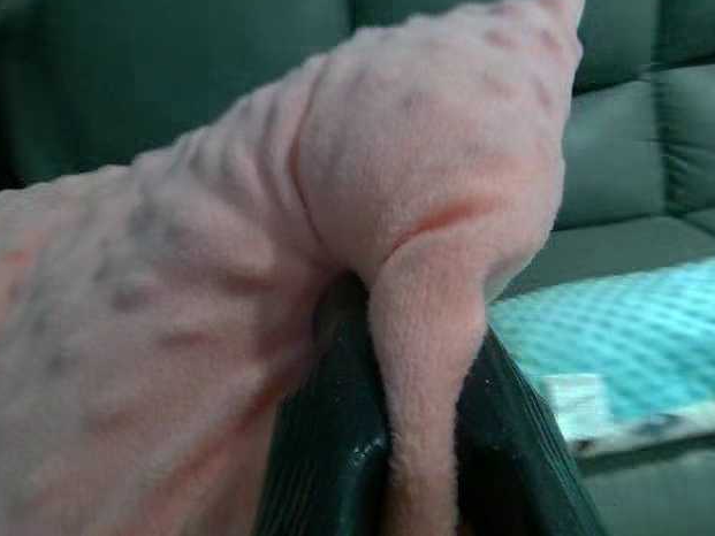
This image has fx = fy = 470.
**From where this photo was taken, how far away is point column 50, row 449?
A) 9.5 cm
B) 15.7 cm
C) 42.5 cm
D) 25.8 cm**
A) 9.5 cm

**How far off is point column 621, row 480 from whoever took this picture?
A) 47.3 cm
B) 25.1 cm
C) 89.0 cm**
A) 47.3 cm

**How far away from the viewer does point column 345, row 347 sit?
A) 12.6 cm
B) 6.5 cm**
B) 6.5 cm

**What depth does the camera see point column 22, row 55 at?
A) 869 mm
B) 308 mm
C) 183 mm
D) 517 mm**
A) 869 mm

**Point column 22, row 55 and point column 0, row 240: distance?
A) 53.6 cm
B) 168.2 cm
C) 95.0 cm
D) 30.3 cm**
C) 95.0 cm

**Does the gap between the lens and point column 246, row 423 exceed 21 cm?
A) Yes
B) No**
B) No

